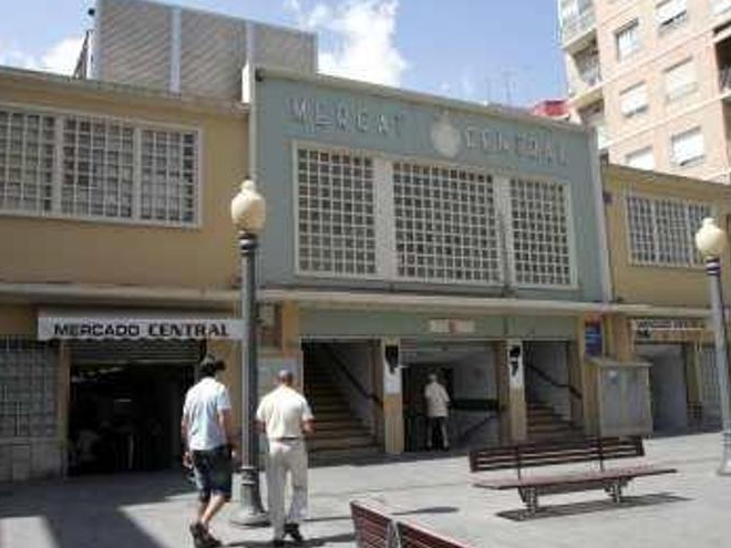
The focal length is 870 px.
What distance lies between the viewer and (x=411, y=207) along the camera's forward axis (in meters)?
17.9

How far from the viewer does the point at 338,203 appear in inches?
667

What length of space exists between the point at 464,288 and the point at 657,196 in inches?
278

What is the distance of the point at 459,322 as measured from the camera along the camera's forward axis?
1815 cm

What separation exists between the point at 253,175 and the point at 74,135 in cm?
320

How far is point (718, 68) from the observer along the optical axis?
34.4m

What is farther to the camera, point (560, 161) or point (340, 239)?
point (560, 161)

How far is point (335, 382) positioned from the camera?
18.8m

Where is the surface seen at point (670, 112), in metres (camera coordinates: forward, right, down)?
(36.32, 12.52, -6.64)

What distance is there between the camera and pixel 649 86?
37234mm

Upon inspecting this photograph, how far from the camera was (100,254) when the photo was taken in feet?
46.9

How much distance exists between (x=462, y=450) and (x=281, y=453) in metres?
9.86

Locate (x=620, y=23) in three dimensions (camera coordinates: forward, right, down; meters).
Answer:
(39.09, 11.30, -11.09)

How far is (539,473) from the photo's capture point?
13133mm

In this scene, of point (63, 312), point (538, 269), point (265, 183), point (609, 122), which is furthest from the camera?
point (609, 122)

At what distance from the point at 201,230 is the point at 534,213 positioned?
26.3ft

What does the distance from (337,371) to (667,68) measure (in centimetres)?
2449

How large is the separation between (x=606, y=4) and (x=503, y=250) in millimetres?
25562

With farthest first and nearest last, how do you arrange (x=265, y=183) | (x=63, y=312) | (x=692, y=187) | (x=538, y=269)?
1. (x=692, y=187)
2. (x=538, y=269)
3. (x=265, y=183)
4. (x=63, y=312)

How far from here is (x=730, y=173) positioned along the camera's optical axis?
3333cm

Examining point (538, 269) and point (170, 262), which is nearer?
point (170, 262)

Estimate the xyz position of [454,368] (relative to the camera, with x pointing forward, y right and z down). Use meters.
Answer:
(20.47, 2.08, 2.20)

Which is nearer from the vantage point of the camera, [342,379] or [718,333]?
[718,333]
